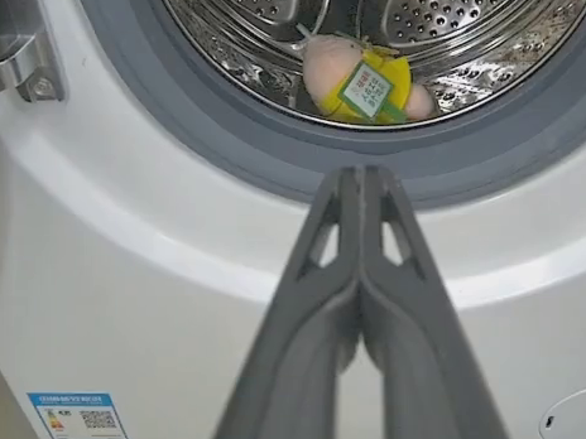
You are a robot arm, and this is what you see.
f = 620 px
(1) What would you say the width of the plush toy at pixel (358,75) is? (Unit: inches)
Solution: about 3.7 in
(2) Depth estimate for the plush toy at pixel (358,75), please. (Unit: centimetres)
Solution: about 50.2 cm
